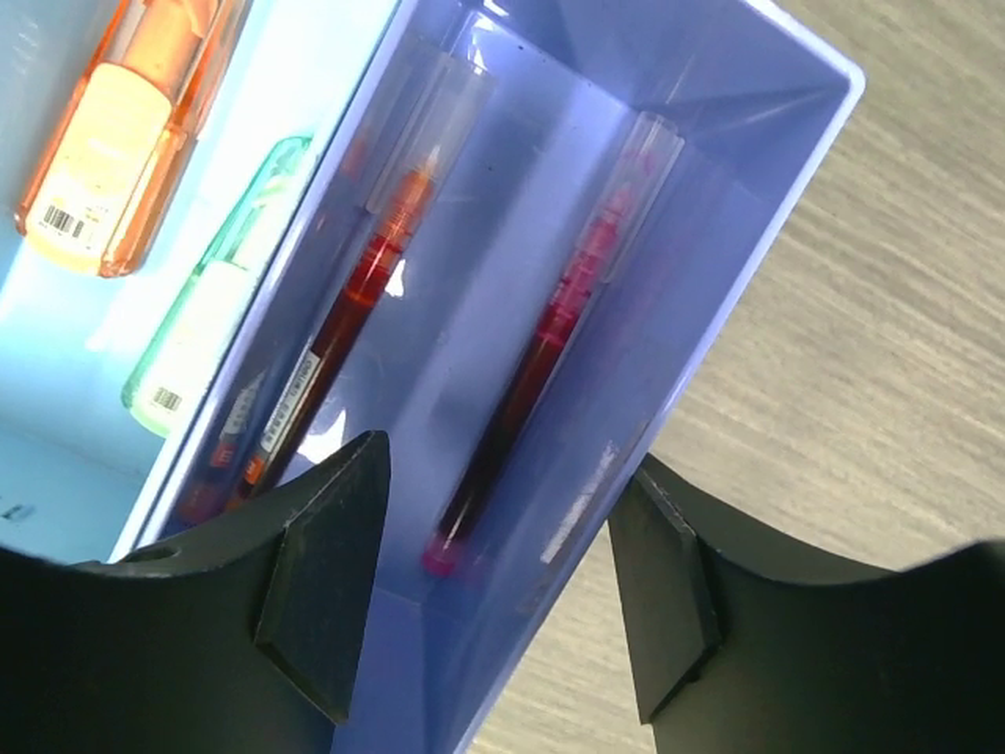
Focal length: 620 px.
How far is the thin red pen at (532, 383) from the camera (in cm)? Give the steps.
Actual size ~ 14.5 cm
Opposite edges: (438, 574), (663, 123)
Size in pixels = sqrt((663 - 438)**2 + (574 - 123)**2) = 504 px
Distance = focal length * actual size / size in pixels = 620 * 14.5 / 504 = 17.8 cm
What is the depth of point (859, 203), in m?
0.18
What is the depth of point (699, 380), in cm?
19.0
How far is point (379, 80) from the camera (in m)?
0.10
